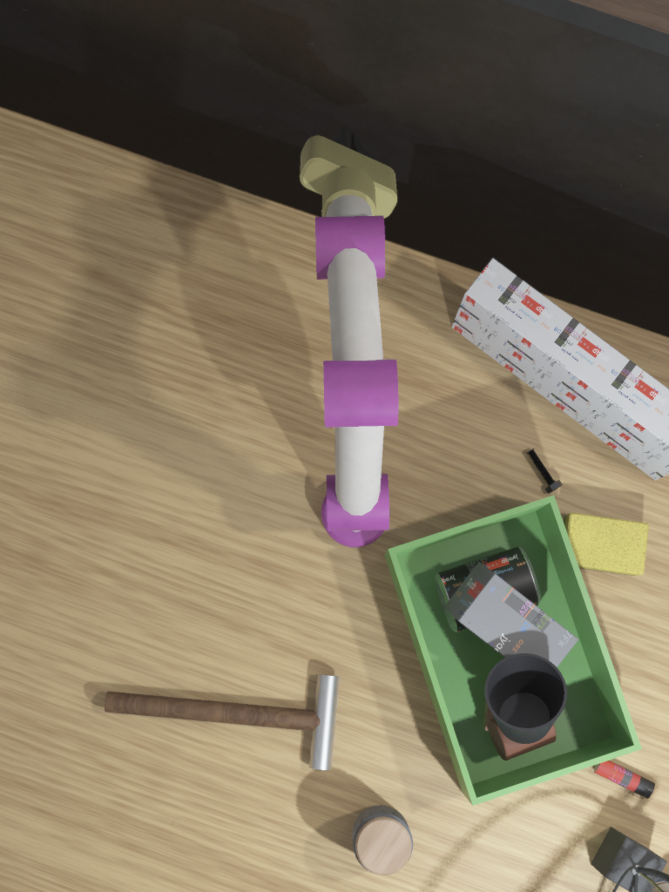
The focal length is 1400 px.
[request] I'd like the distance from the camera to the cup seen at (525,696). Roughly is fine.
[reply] 1.6 metres.
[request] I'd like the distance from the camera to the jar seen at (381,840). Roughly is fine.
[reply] 1.6 metres.
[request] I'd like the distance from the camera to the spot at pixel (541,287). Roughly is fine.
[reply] 2.1 metres.
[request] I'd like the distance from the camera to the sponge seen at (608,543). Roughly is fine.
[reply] 1.7 metres.
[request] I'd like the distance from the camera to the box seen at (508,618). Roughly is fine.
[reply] 1.6 metres.
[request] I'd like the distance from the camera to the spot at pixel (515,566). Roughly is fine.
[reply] 1.6 metres.
